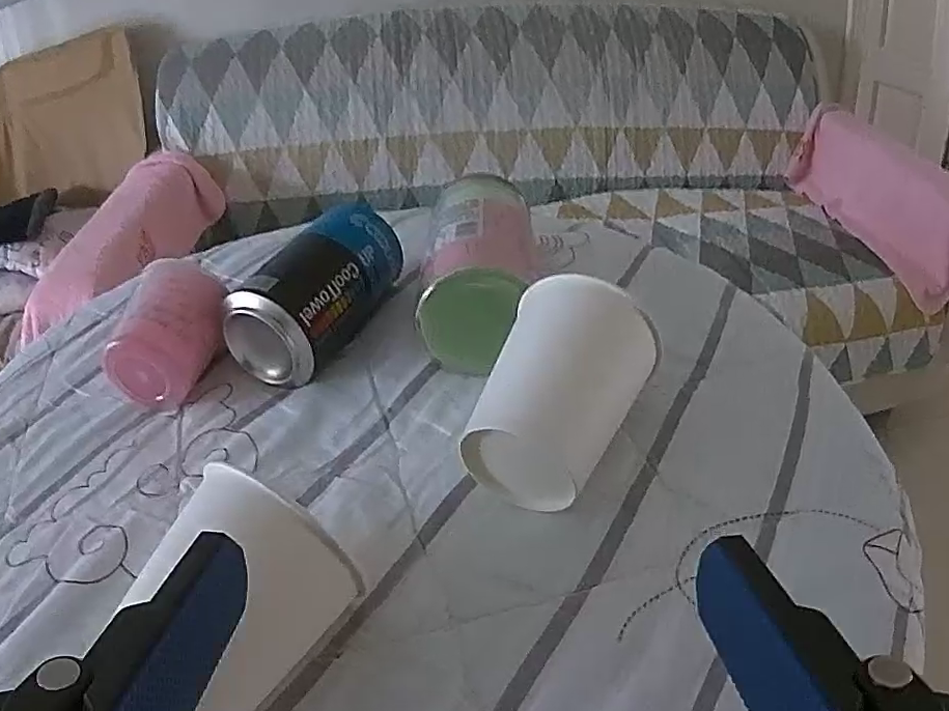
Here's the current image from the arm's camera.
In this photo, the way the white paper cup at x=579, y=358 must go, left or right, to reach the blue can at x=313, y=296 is left.
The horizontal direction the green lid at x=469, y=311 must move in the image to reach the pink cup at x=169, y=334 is left.
